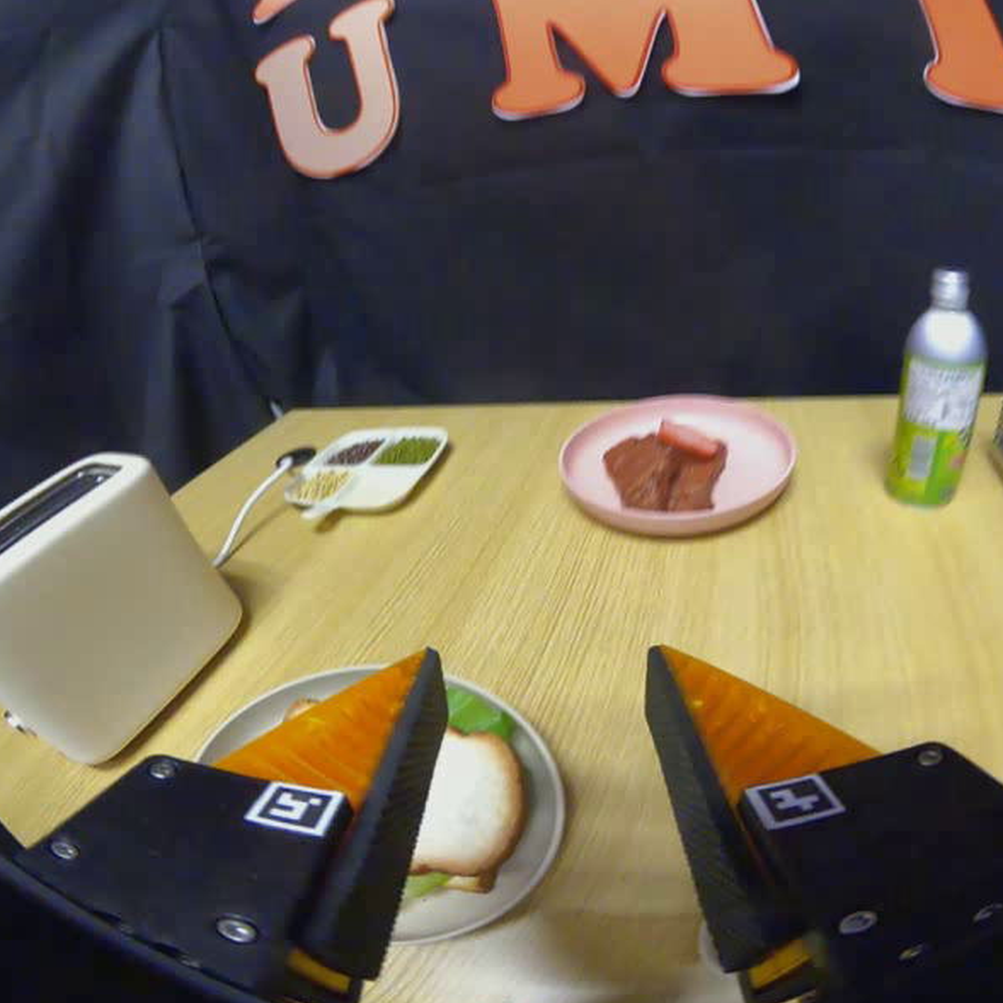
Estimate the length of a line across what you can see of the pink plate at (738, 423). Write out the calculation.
Real span ≈ 20.7 cm
Edge pixels: (561, 465), (792, 465)
Apparent span = 792 - 561 = 231 px
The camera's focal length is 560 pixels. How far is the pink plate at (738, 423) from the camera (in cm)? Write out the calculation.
Distance from the camera = focal length · real span / apparent span = 560 · 20.7 / 231 = 50.2 cm
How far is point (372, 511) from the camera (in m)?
0.52
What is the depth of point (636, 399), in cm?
74.3
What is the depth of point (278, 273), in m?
0.90
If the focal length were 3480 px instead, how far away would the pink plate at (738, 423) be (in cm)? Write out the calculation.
Distance from the camera = focal length · real span / apparent span = 3480 · 20.7 / 231 = 311.8 cm
